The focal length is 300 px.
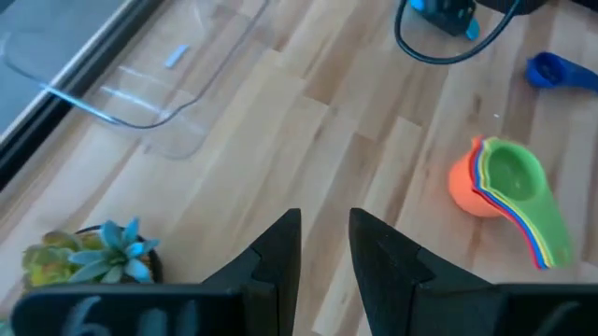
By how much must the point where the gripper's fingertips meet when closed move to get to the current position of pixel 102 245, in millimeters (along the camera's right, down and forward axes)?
(-170, 41, 131)

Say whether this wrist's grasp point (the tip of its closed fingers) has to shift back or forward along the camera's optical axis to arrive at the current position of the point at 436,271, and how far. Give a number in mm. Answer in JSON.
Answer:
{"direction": "back", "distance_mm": 47}

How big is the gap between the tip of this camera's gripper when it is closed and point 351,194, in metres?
0.26

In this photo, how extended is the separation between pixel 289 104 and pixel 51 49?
0.30 meters

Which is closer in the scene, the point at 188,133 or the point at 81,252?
the point at 81,252

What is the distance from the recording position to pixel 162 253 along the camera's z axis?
0.32 meters

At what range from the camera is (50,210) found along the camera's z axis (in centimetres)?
32.3

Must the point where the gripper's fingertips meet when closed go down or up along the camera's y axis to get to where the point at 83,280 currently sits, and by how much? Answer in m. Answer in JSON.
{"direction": "down", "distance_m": 0.060}

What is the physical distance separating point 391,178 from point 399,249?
0.31 meters

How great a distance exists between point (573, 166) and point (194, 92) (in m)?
0.51

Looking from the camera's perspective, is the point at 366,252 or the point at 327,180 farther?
the point at 327,180

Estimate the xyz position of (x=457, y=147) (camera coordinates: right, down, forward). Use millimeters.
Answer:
(204, -30, 394)

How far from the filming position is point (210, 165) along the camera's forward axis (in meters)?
0.35

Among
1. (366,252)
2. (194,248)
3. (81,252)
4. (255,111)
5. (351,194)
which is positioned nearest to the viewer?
(366,252)

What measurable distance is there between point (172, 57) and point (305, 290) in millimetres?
336

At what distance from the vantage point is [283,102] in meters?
0.39

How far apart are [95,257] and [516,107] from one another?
522 millimetres

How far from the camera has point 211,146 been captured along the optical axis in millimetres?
363

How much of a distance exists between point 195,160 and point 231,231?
0.10 meters

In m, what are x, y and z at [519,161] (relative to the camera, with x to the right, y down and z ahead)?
(0.239, -0.011, 0.329)

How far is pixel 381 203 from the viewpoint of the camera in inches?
14.15

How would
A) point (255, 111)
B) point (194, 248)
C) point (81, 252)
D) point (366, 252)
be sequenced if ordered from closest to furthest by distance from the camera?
point (366, 252)
point (81, 252)
point (194, 248)
point (255, 111)

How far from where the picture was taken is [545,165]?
0.40 metres

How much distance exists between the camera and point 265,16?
433 mm

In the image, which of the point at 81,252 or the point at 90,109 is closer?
the point at 81,252

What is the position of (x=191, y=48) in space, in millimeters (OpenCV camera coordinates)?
(-148, -165, 404)

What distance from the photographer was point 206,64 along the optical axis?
39.8 centimetres
